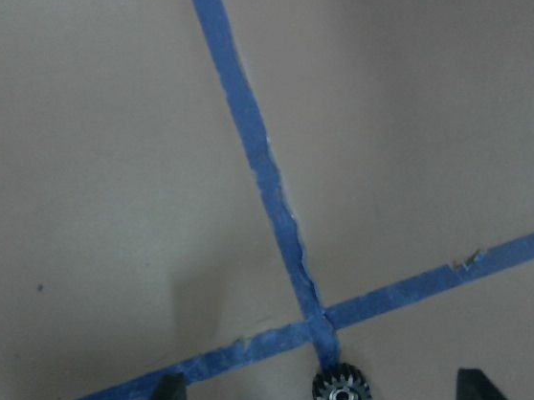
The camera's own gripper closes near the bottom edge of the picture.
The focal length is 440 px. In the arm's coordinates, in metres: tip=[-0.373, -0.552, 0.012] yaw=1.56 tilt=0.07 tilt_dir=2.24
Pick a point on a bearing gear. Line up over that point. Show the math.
Bearing gear: at (342, 391)
Where the gripper would land: (313, 365)
Error right in the picture: about 0.010 m
Error up in the picture: about -0.008 m
Picture right, in the arm's axes = (cos(yaw), sin(yaw)) = (cos(1.56), sin(1.56)) = (0.011, 1.000)
Picture up, in the arm's axes = (-sin(yaw), cos(yaw)) = (-1.000, 0.011)
Move = error right * picture right + error up * picture up = 0.010 * (0.011, 1.000) + (-0.008) * (-1.000, 0.011) = (0.008, 0.010) m
Goal = tip + move = (-0.373, -0.552) + (0.008, 0.010) = (-0.365, -0.542) m
Distance to move = sqrt(0.008^2 + 0.010^2) = 0.013 m
Lined up before moving (within 0.02 m)? 0.013 < 0.02, so yes
